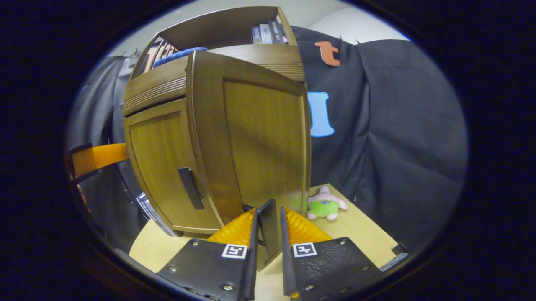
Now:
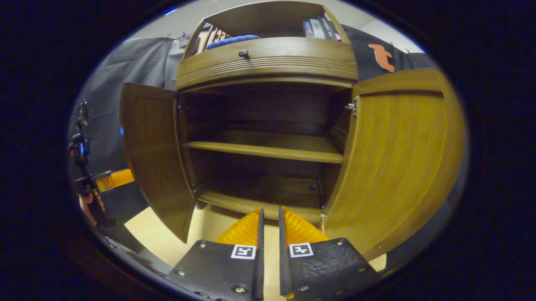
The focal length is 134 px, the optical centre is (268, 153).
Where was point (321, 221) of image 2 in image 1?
hidden
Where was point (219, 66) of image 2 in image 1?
[165, 84]
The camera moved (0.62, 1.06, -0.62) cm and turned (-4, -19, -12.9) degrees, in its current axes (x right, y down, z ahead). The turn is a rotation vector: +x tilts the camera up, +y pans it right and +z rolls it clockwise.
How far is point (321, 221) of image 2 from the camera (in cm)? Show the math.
Same point in image 1: hidden, so can't triangulate
Estimated depth: about 33.0 cm
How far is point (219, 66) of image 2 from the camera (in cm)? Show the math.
Same point in image 1: (165, 84)
Lens distortion: too large to triangulate
Estimated depth: about 22.6 cm
